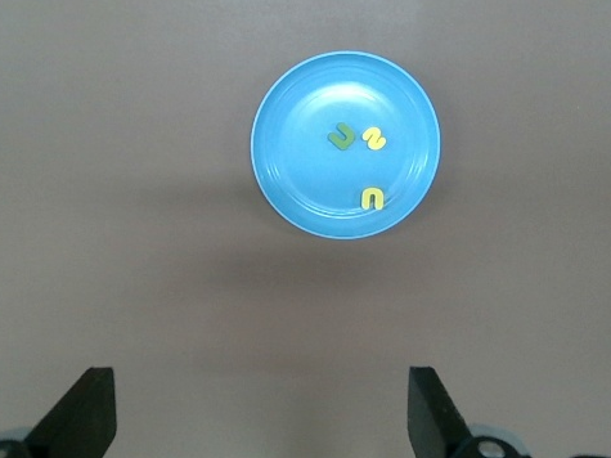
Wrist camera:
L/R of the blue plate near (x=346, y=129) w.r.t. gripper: Right
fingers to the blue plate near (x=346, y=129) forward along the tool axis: 38.0 centimeters
